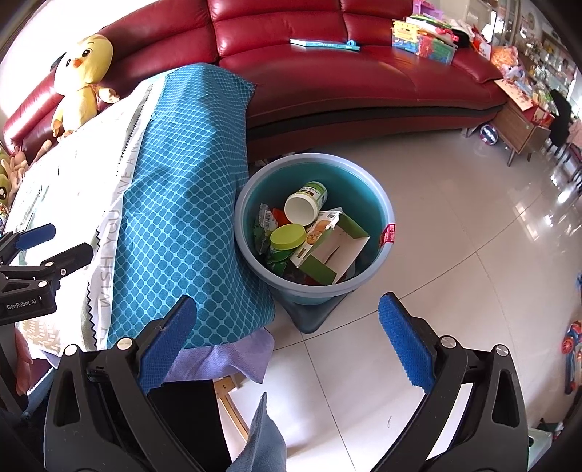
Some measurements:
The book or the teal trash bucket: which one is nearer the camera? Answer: The teal trash bucket.
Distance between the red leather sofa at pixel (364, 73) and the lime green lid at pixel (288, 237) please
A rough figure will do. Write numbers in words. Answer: Seventy-one centimetres.
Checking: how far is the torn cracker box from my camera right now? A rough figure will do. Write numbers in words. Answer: Thirty-one centimetres.
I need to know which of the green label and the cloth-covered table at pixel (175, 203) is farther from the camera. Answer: The green label.
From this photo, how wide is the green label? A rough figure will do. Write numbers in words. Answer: Five centimetres.
